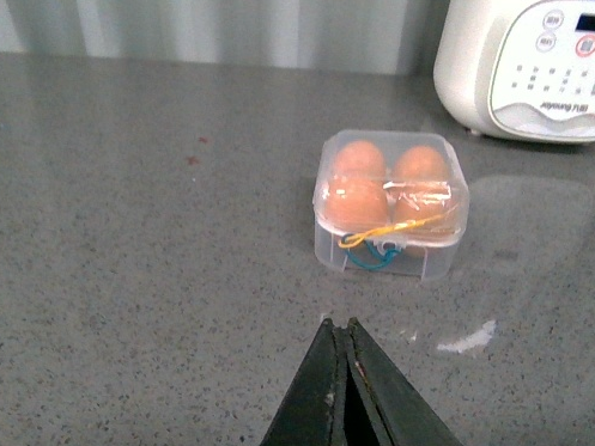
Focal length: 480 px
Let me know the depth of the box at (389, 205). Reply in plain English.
Depth: 30.7 cm.

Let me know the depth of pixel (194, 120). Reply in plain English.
Depth: 54.1 cm.

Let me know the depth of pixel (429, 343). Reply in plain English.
Depth: 27.6 cm.

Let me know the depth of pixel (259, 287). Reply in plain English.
Depth: 30.6 cm.

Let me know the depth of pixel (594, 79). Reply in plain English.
Depth: 46.4 cm.

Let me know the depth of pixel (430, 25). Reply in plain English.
Depth: 71.0 cm.

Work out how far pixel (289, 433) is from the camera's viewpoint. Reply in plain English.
I'd say 6.6 cm.

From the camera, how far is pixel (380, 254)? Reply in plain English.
About 31.0 cm.

